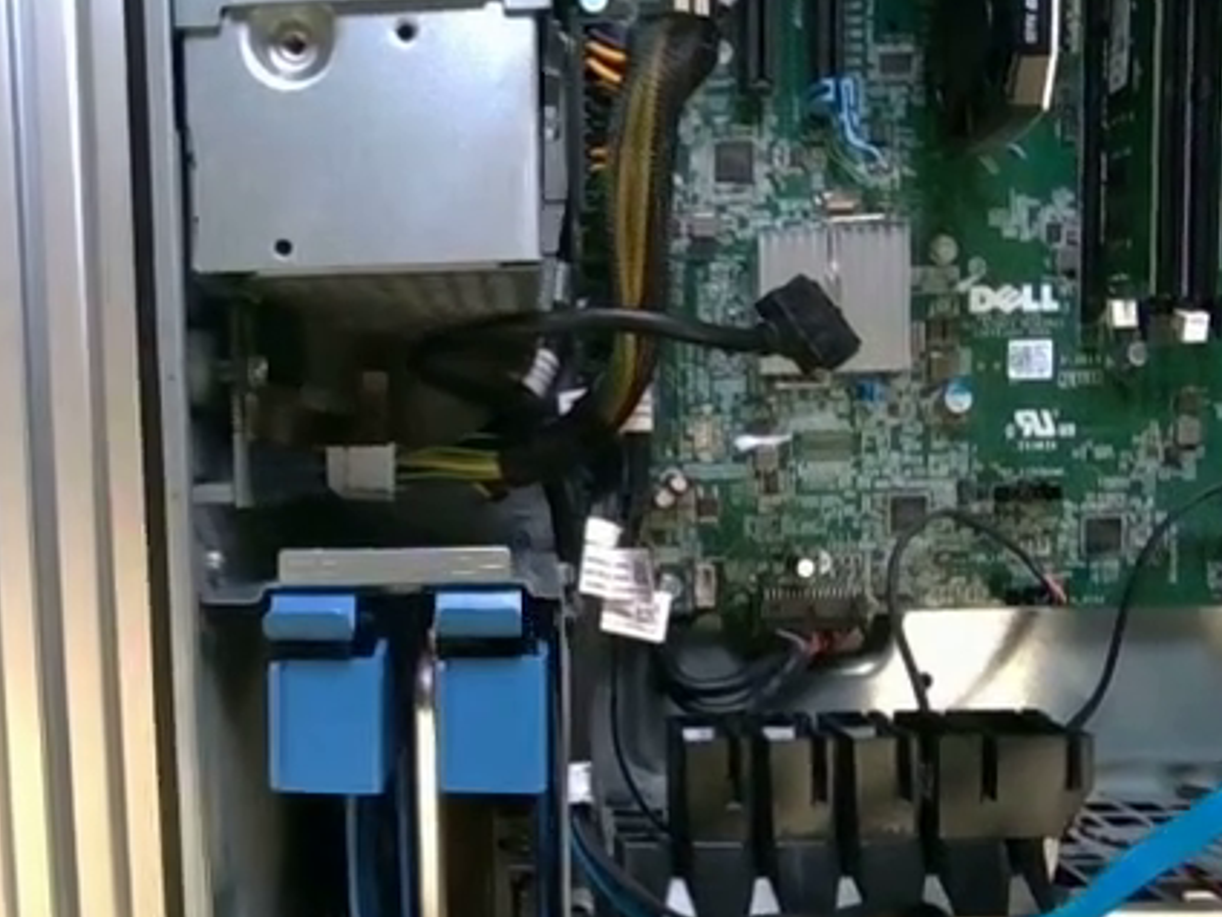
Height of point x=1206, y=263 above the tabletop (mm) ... 25
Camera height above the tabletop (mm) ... 370
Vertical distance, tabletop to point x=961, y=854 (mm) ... 93
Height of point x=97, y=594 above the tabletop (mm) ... 0
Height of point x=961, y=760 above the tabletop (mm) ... 92
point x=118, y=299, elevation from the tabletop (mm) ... 0
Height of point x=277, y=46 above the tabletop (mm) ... 166
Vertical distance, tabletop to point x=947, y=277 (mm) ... 17
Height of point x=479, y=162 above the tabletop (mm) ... 166
